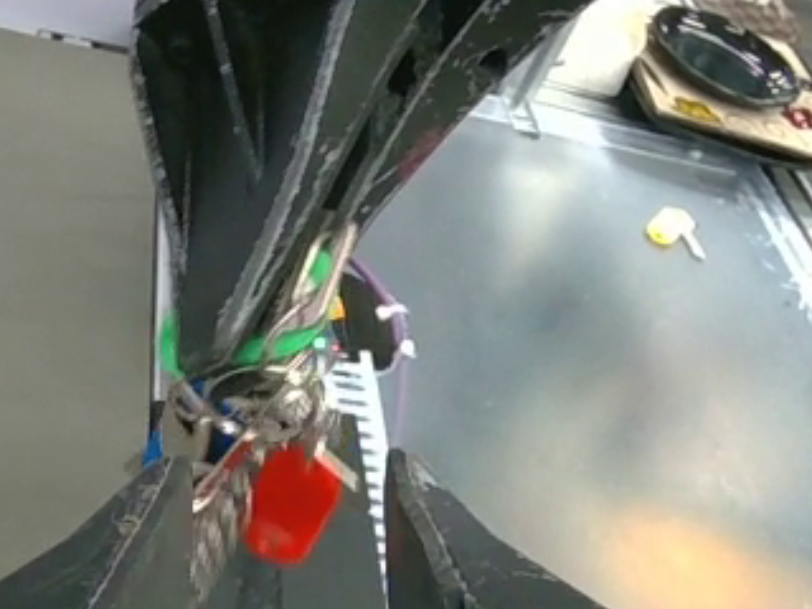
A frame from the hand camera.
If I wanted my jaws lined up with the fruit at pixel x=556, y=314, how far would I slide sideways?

not in view

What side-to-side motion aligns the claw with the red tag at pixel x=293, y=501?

right by 2 mm

